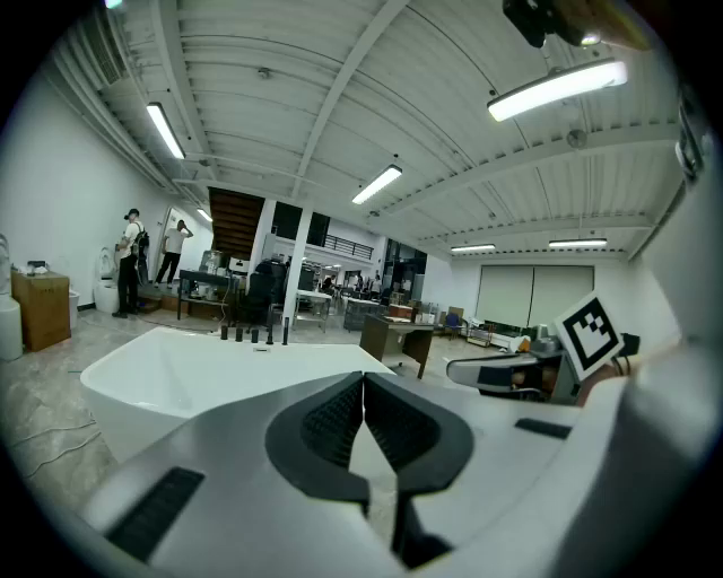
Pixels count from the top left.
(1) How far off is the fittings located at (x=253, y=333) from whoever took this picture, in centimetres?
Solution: 101.5 cm from the camera.
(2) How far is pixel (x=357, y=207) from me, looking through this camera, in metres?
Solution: Approximately 3.831 m.
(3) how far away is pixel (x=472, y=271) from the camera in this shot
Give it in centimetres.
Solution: Somewhere near 508.8 cm.
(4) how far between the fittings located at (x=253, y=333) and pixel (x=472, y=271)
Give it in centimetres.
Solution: Around 609.0 cm, point to point.
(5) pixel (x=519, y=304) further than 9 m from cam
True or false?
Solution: false
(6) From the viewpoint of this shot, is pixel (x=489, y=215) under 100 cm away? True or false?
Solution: false
